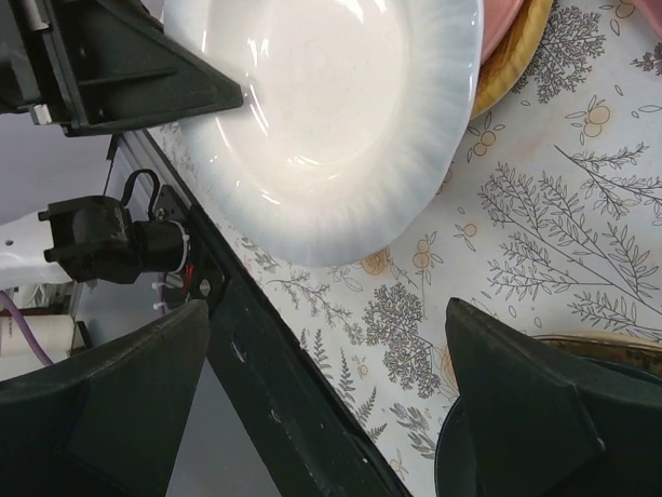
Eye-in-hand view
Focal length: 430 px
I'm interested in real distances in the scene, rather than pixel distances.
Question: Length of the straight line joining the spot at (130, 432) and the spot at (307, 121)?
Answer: Around 15.7 cm

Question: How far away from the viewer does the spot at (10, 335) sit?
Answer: Around 80.8 cm

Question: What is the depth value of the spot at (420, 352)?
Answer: Around 30.0 cm

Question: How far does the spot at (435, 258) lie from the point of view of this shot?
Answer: Around 29.2 cm

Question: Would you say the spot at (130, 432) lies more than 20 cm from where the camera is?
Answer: No

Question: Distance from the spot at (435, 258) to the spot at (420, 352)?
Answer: Around 6.8 cm

